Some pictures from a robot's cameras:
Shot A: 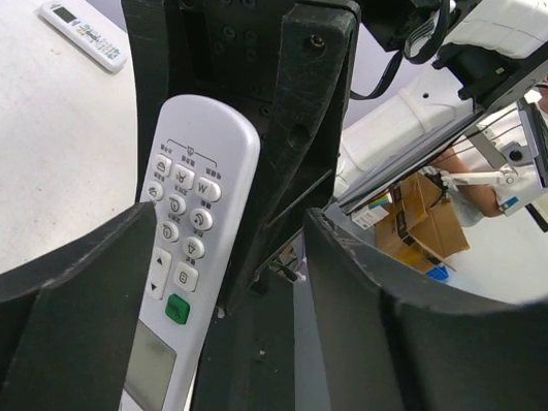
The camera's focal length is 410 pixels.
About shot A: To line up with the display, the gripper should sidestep left.
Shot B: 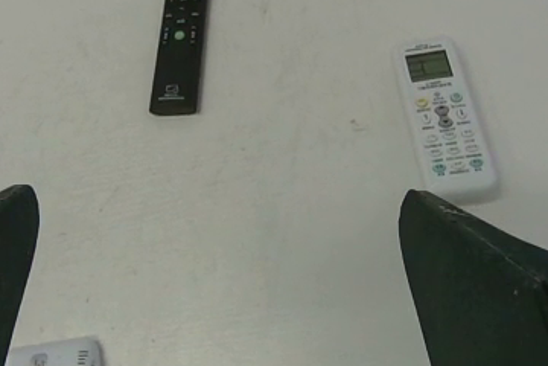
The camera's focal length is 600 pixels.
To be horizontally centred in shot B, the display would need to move left.
